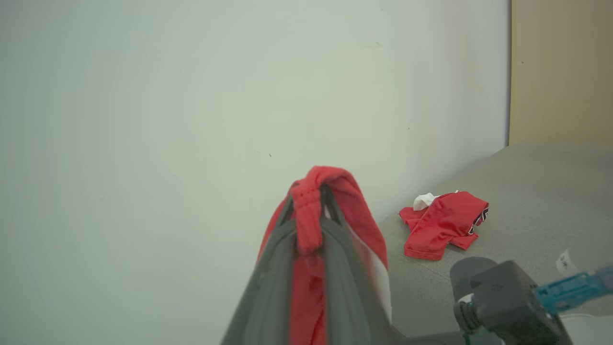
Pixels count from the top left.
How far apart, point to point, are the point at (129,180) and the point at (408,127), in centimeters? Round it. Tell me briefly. Somewhere around 88 cm.
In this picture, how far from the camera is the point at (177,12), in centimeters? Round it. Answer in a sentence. That's 46 cm.
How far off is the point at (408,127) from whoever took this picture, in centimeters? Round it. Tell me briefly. About 88 cm.
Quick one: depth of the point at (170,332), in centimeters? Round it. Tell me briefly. 54 cm, roughly.
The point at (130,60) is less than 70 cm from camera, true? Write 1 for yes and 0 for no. 1
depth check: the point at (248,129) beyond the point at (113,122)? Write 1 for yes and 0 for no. 1
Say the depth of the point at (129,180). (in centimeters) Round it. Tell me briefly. Close to 46 cm.
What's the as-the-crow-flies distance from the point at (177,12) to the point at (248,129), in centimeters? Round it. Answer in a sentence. The distance is about 28 cm.
